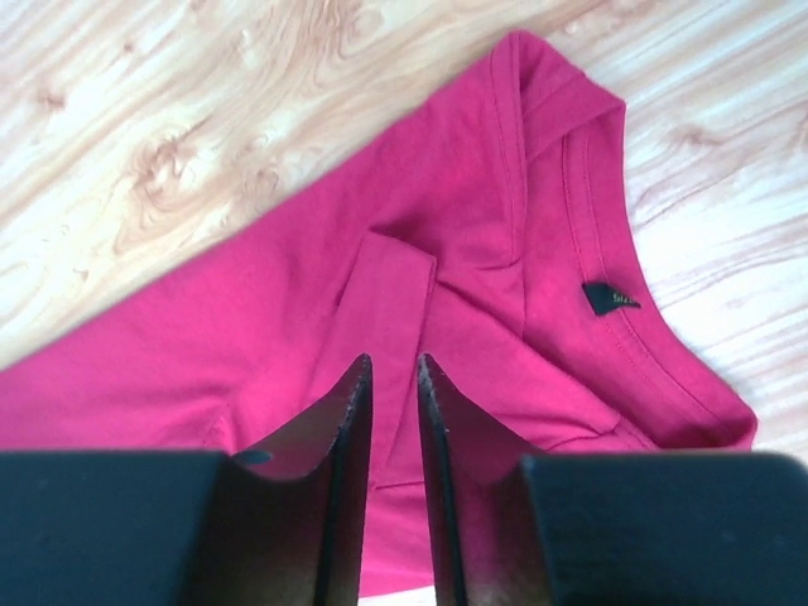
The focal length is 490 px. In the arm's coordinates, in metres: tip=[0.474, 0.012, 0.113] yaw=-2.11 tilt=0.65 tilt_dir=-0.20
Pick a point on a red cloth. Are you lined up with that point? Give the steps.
Red cloth: at (452, 240)
Where the gripper would land if lowered straight down: (441, 297)
Error right in the image ≈ 0.004 m
Error up in the image ≈ 0.028 m
Image right, in the arm's axes = (cos(yaw), sin(yaw)) = (cos(-2.11), sin(-2.11)) = (-0.513, -0.858)
Image up, in the arm's axes = (-sin(yaw), cos(yaw)) = (0.858, -0.513)
Move = error right × image right + error up × image up = 0.004 × (-0.513, -0.858) + 0.028 × (0.858, -0.513) = (0.022, -0.018) m
Goal = tip + move = (0.474, 0.012) + (0.022, -0.018) = (0.496, -0.006) m
Length of the move = √(0.022² + (-0.018)²) = 0.028 m
Lined up (within 0.02 m)? 0.028 ≥ 0.02, so no
